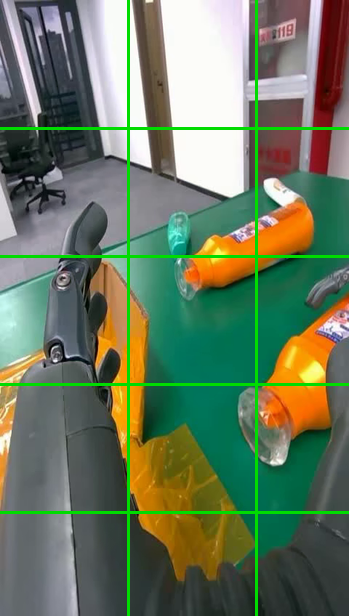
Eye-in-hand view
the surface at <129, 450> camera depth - 27.4 cm
